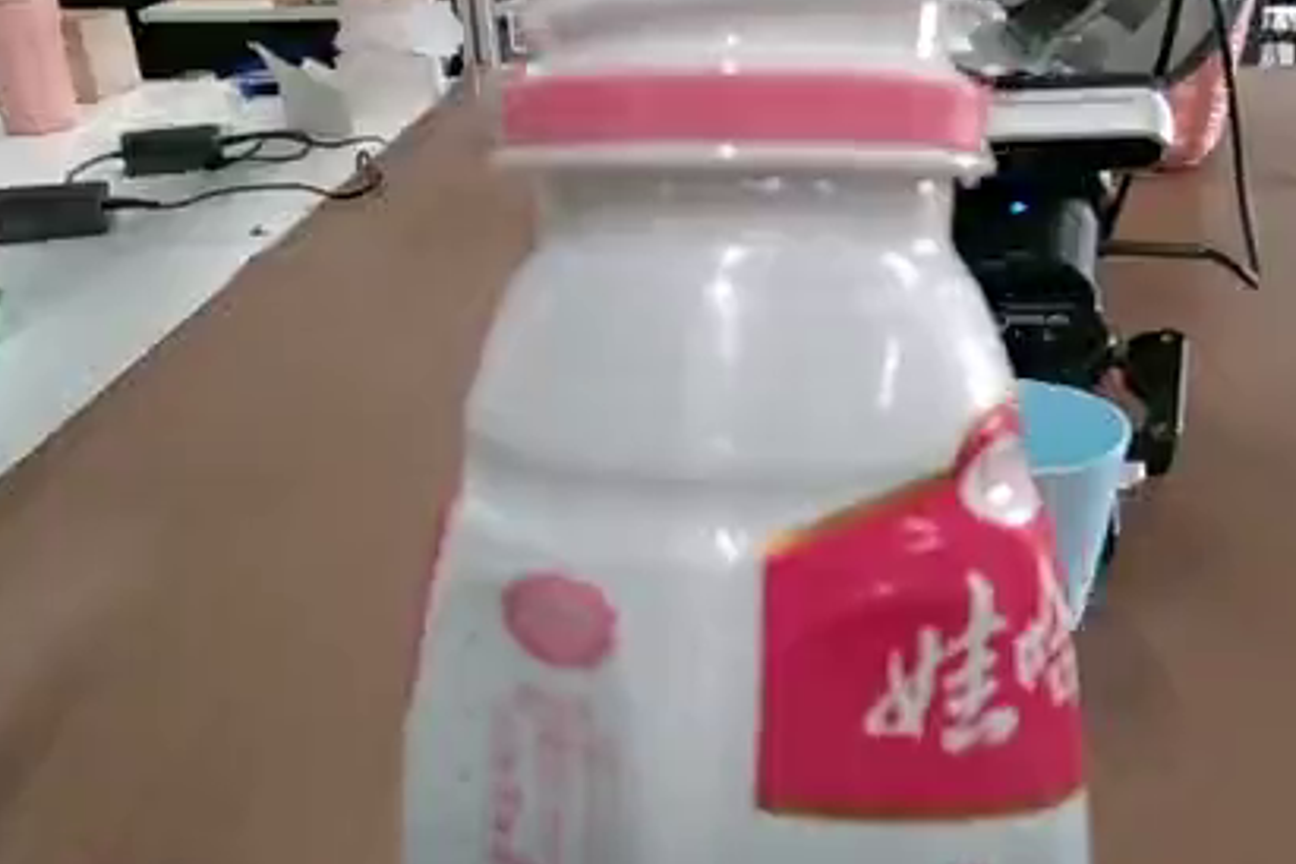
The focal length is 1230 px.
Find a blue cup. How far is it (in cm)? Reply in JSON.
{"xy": [1073, 430], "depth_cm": 46.4}
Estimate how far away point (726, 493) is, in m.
0.086
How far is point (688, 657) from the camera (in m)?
0.085
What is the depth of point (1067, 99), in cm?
50.6
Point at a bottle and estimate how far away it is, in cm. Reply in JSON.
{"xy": [745, 742], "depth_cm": 8.5}
